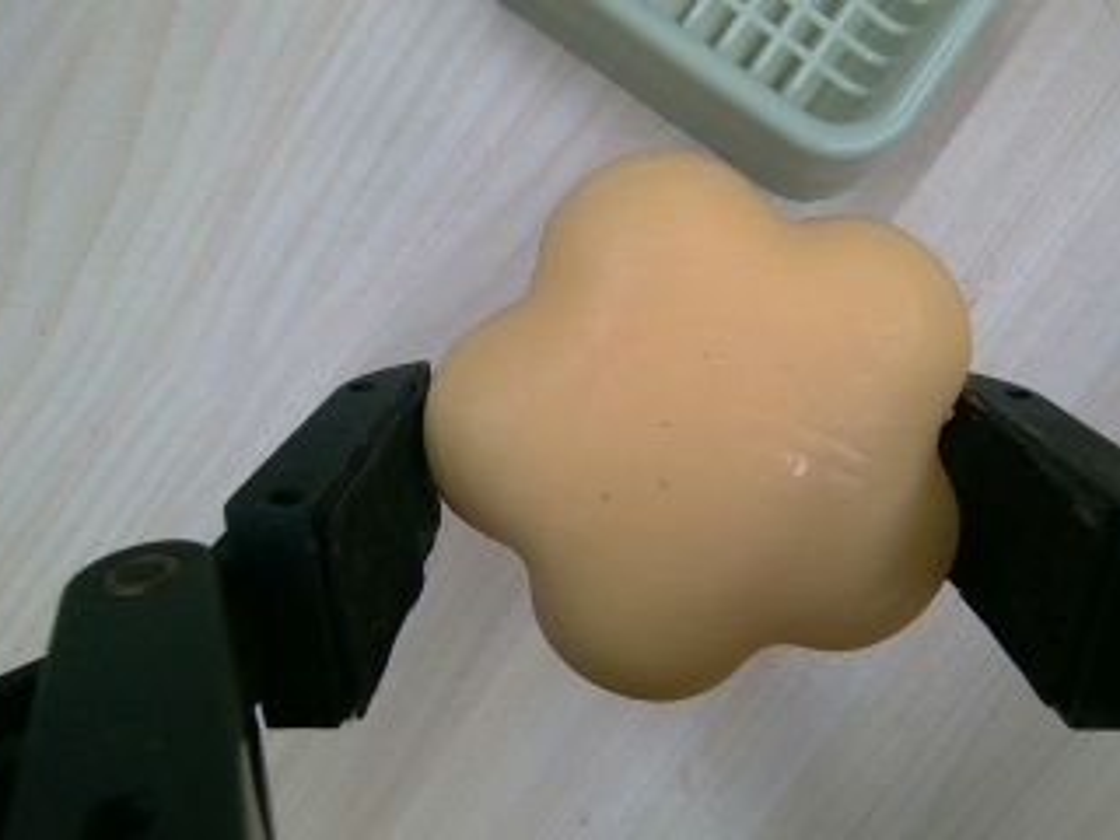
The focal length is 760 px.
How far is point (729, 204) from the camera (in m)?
0.077
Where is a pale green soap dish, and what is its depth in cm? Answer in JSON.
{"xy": [796, 82], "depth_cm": 18.4}
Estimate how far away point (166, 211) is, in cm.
19.8
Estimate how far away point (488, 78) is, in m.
0.197
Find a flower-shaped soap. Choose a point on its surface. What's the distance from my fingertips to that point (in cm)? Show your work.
Where the fingertips would meet: at (701, 434), depth ≈ 11.2 cm
Flower-shaped soap: at (687, 411), depth ≈ 7.4 cm
Forward = object depth − fingertip depth = 7.4 − 11.2 = -3.8 cm
Right of the fingertips ≈ -0.5 cm
Down from the fingertips ≈ -0.3 cm
Total distance = √(forward² + right² + down²) = √((-3.8)² + (-0.5)² + (-0.3)²) = 3.8 cm
